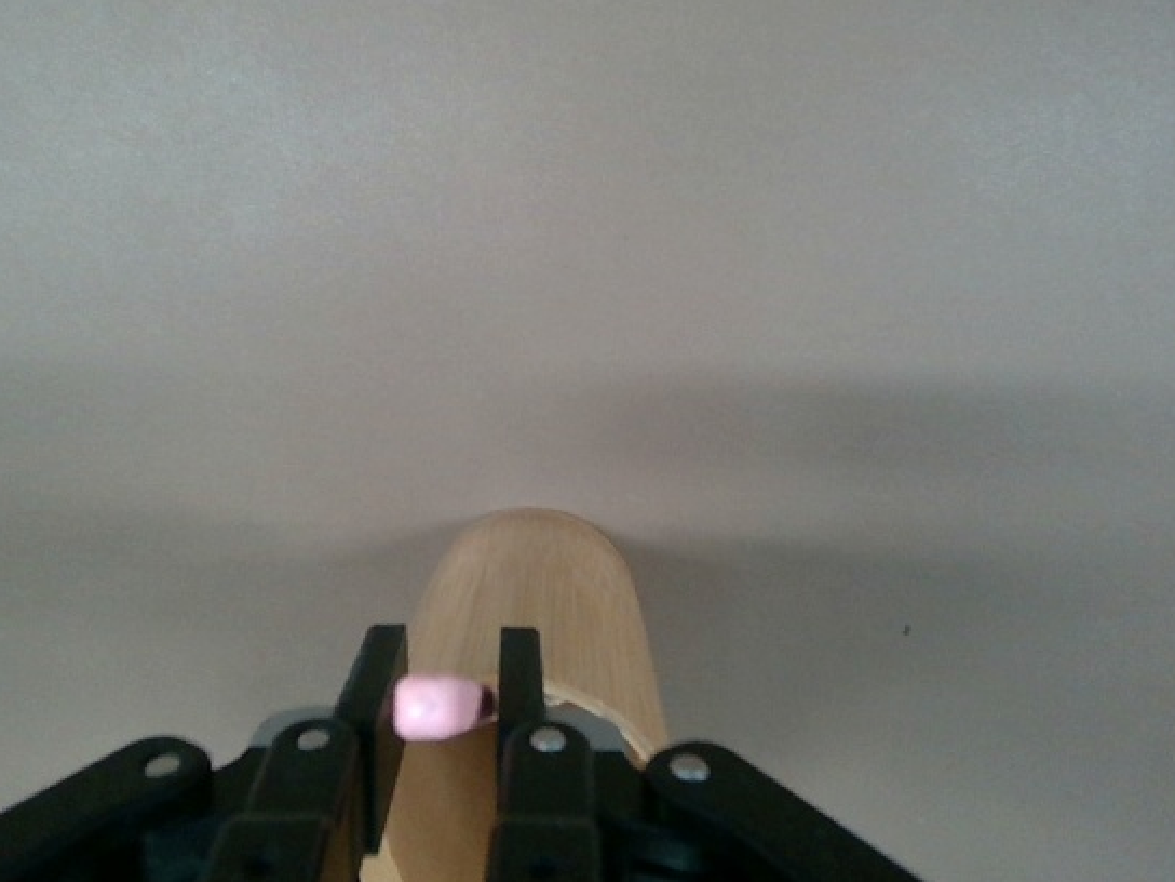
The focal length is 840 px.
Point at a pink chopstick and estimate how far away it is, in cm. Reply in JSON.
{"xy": [435, 707], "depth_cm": 16.2}
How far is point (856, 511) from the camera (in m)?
0.31
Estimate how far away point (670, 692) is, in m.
0.33
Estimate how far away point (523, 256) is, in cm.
30.1
